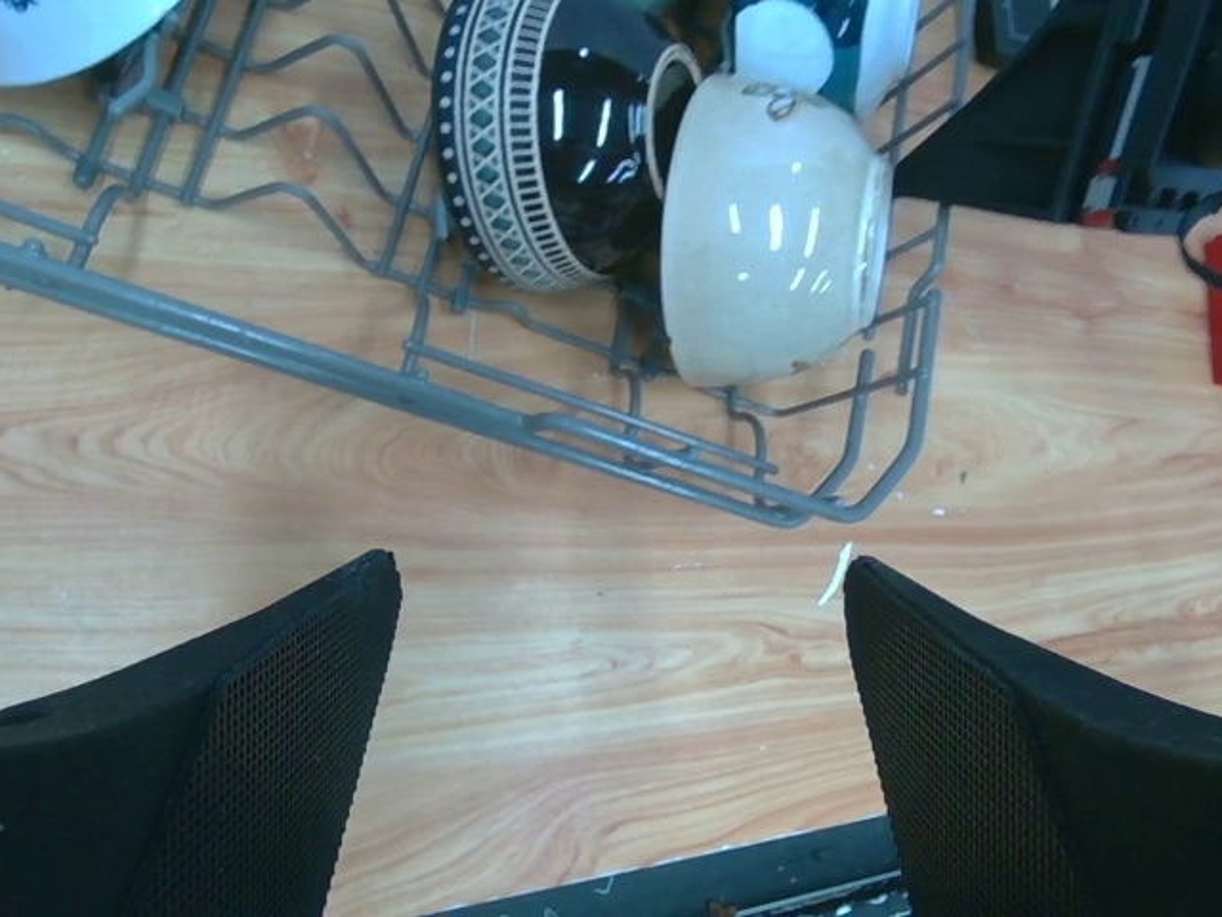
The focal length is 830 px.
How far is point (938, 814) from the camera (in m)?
0.10
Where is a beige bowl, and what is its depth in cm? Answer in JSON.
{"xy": [778, 172], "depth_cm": 26.5}
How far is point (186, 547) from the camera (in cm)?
27.6
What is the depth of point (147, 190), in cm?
28.7
